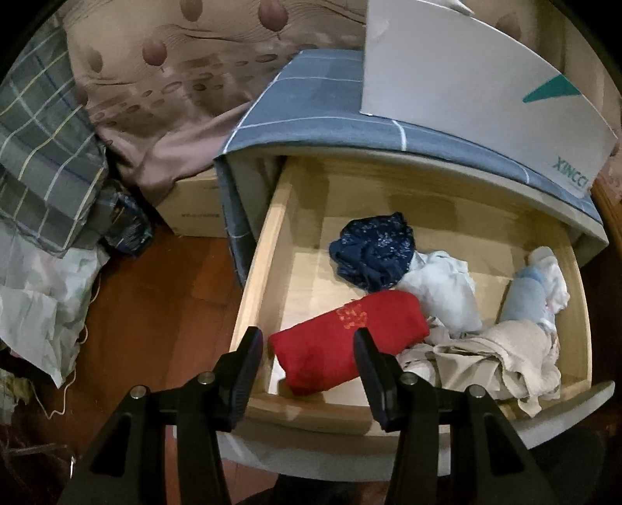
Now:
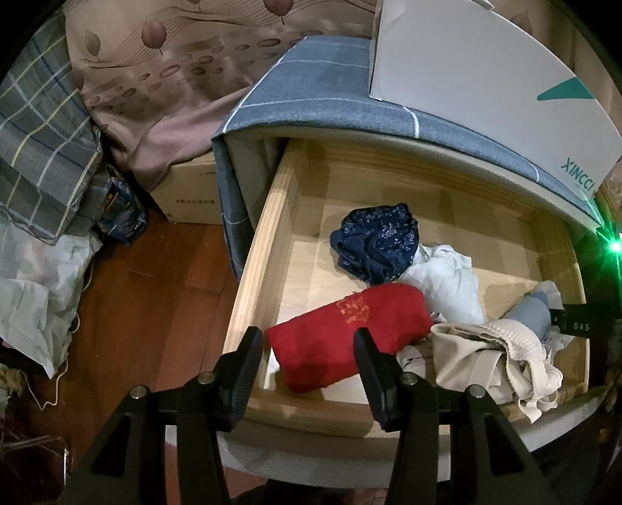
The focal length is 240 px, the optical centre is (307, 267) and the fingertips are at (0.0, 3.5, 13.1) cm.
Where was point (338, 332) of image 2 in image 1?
[338, 337]
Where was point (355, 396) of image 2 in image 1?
[355, 399]
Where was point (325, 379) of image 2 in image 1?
[326, 382]
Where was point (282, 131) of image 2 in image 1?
[278, 150]
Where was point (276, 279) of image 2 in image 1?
[279, 288]
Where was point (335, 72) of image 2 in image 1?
[328, 88]
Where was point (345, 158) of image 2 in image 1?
[342, 170]
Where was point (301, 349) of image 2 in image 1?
[303, 354]
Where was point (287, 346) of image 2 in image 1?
[290, 352]
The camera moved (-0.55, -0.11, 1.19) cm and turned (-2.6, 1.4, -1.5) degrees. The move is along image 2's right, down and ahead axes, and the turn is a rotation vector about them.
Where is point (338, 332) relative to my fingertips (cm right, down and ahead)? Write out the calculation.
Same point in image 1: (338, 337)
Lens distortion: small
Without the rotation = (338, 337) rotated by (2.6, -1.4, 1.5) degrees = (330, 326)
Disparity in x = 330 - 338 = -8 px, too small to triangulate
Estimated depth ≈ 17.3 cm
Right of the camera = (x - centre x) * depth / focal length = (338 - 307) * 17.3 / 240 = 2.2 cm
Down from the camera = (y - centre y) * depth / focal length = (332 - 267) * 17.3 / 240 = 4.7 cm
From the fingertips = (right, down, depth) - fingertips = (2.2, 4.7, 17.3) - (0.0, 3.5, 13.1) = (2.2, 1.2, 4.2) cm
Between the fingers? no
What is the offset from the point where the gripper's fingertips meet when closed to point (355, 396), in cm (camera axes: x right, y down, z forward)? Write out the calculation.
Same point in image 1: (355, 399)
Lens distortion: too large to triangulate
Estimated depth ≈ 19.2 cm
Right of the camera ≈ 4.4 cm
Down from the camera ≈ 11.8 cm
From the fingertips = (right, down, depth) - fingertips = (4.4, 11.8, 19.2) - (0.0, 3.5, 13.1) = (4.4, 8.3, 6.1) cm
Between the fingers? no
